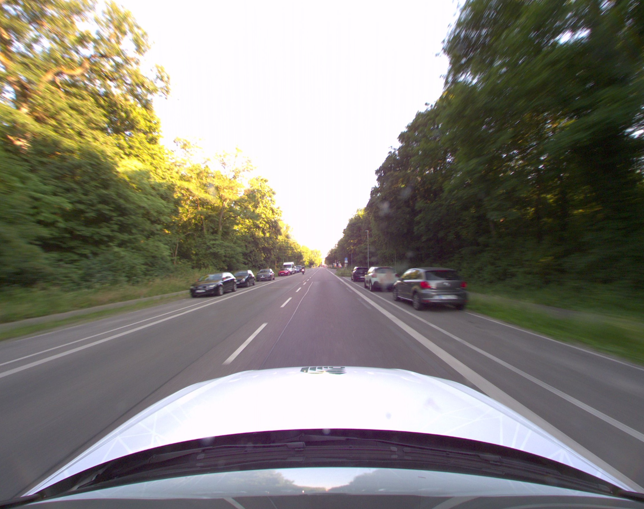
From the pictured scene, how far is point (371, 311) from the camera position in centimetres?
887

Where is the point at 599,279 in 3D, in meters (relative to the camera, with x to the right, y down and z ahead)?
(11.67, 1.04, 11.57)

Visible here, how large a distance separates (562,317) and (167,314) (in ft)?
39.1

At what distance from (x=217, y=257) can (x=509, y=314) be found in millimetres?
35174

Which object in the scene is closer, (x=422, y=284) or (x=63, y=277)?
(x=422, y=284)

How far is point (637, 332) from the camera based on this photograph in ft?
15.7

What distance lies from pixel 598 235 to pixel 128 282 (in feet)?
84.5

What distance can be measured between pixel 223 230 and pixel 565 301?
1424 inches

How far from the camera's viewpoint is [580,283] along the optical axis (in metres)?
10.7

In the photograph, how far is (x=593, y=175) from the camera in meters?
11.7

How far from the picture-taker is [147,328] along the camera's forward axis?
728 cm

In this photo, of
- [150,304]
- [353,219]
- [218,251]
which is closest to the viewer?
[150,304]

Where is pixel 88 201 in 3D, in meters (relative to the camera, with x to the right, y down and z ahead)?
(-14.90, -3.33, 17.26)

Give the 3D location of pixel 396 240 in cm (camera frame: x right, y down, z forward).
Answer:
(713, -131, 2622)

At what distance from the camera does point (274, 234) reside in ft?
190

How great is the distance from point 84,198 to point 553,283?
85.3 ft

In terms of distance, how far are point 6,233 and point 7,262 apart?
117 cm

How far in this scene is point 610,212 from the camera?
1087 cm

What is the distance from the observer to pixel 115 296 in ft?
50.4

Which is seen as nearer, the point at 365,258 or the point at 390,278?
the point at 390,278

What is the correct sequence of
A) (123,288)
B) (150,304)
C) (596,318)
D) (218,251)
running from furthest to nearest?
(218,251), (123,288), (150,304), (596,318)

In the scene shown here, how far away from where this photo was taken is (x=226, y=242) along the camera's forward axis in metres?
37.0

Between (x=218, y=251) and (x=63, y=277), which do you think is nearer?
(x=63, y=277)
